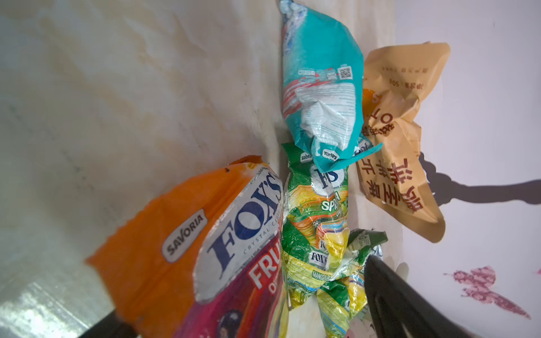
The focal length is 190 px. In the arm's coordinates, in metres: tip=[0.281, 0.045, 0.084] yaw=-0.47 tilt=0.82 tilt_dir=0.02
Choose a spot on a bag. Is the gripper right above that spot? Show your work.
Bag: at (188, 268)
Spot straight below the gripper: (205, 222)
Error right in the picture ~ -0.039 m
Error up in the picture ~ 0.019 m (as if seen from straight overhead; perspective puts the point's pixel below the landing spot)
Picture right, in the arm's axes = (cos(yaw), sin(yaw)) = (cos(-0.47), sin(-0.47)) = (0.892, -0.453)
Picture up, in the arm's axes = (-sin(yaw), cos(yaw)) = (0.453, 0.892)
Move = error right * picture right + error up * picture up = -0.039 * (0.892, -0.453) + 0.019 * (0.453, 0.892) = (-0.026, 0.035) m
New position = tip + move = (0.281, 0.045) + (-0.026, 0.035) = (0.255, 0.080) m
Distance to move = sqrt((-0.026)**2 + 0.035**2) = 0.044 m
Lined up (within 0.02 m)? 0.044 >= 0.02, so no
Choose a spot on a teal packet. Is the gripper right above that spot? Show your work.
Teal packet: at (324, 67)
Spot straight below the gripper: (205, 222)
Error right in the picture ~ 0.096 m
Error up in the picture ~ 0.120 m
Picture right, in the arm's axes = (cos(yaw), sin(yaw)) = (cos(-0.47), sin(-0.47)) = (0.892, -0.453)
Picture up, in the arm's axes = (-sin(yaw), cos(yaw)) = (0.453, 0.892)
Move = error right * picture right + error up * picture up = 0.096 * (0.892, -0.453) + 0.120 * (0.453, 0.892) = (0.140, 0.064) m
New position = tip + move = (0.281, 0.045) + (0.140, 0.064) = (0.421, 0.109) m
Distance to move = sqrt(0.140**2 + 0.064**2) = 0.154 m
Lined up (within 0.02 m)? 0.154 >= 0.02, so no
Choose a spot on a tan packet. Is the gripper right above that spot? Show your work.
Tan packet: at (403, 69)
Spot straight below the gripper: (205, 222)
Error right in the picture ~ 0.196 m
Error up in the picture ~ 0.131 m
Picture right, in the arm's axes = (cos(yaw), sin(yaw)) = (cos(-0.47), sin(-0.47)) = (0.892, -0.453)
Picture up, in the arm's axes = (-sin(yaw), cos(yaw)) = (0.453, 0.892)
Move = error right * picture right + error up * picture up = 0.196 * (0.892, -0.453) + 0.131 * (0.453, 0.892) = (0.234, 0.028) m
New position = tip + move = (0.281, 0.045) + (0.234, 0.028) = (0.515, 0.073) m
Distance to move = sqrt(0.234**2 + 0.028**2) = 0.236 m
Lined up (within 0.02 m)? 0.236 >= 0.02, so no
